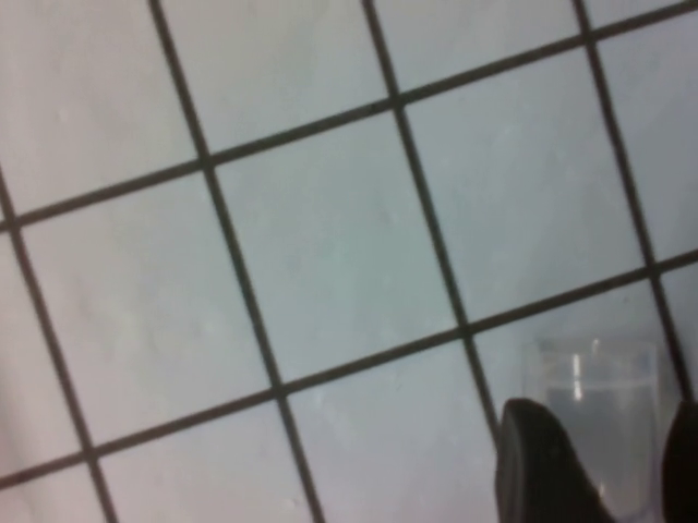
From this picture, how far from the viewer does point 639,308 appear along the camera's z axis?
19.0 cm

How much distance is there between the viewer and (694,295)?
0.190 meters

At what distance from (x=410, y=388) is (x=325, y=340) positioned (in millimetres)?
28

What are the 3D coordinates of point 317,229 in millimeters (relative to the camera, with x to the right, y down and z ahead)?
(-6, -12, 186)

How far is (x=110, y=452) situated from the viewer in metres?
0.186

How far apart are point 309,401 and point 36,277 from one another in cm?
8.3

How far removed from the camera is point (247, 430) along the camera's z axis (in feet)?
0.613

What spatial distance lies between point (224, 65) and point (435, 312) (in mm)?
91

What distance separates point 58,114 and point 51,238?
3.4cm

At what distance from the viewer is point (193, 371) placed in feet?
0.608

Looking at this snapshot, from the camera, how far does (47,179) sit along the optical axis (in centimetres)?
18.2

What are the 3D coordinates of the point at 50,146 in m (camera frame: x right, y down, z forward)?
(-0.079, -0.034, 0.182)

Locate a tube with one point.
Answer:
[597,410]

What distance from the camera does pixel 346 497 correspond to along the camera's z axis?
18.8 centimetres

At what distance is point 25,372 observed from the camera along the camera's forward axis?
0.184 m
